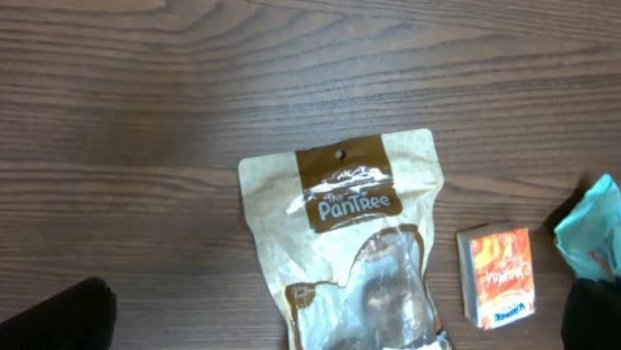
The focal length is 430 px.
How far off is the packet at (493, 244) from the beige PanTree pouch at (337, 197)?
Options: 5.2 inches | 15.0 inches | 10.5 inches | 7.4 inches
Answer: 5.2 inches
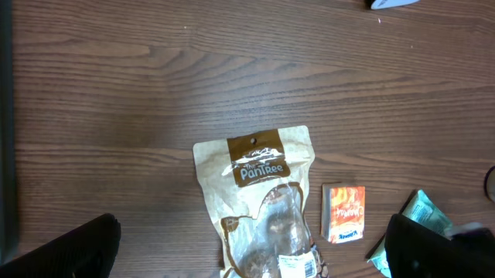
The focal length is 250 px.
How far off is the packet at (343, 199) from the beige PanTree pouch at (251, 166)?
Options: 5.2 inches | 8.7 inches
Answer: 5.2 inches
